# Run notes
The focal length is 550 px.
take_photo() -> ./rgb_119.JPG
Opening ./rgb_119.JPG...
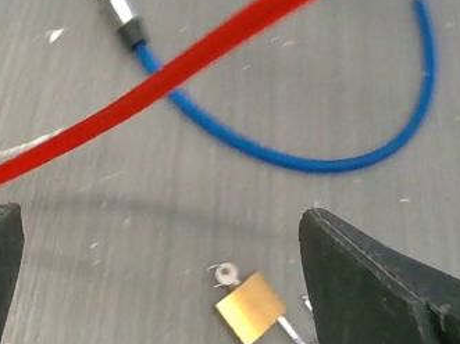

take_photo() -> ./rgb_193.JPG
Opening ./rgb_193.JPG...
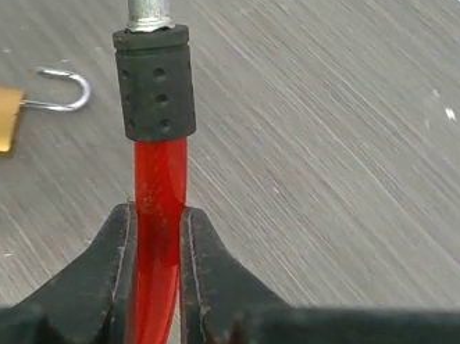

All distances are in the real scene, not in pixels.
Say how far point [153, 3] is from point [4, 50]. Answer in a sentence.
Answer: The distance from point [153, 3] to point [4, 50] is 29.4 cm.
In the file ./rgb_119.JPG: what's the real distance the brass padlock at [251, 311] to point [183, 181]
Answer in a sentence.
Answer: The vector from the brass padlock at [251, 311] to point [183, 181] has a length of 12.1 cm.
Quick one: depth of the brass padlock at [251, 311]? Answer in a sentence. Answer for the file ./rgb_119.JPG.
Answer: The camera is separated from the brass padlock at [251, 311] by 43.1 cm.
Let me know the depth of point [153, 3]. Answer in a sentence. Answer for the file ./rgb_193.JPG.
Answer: From the lens, point [153, 3] is about 12.4 cm away.
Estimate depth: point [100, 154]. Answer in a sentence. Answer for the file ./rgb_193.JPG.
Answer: The scene depth at point [100, 154] is 35.7 cm.
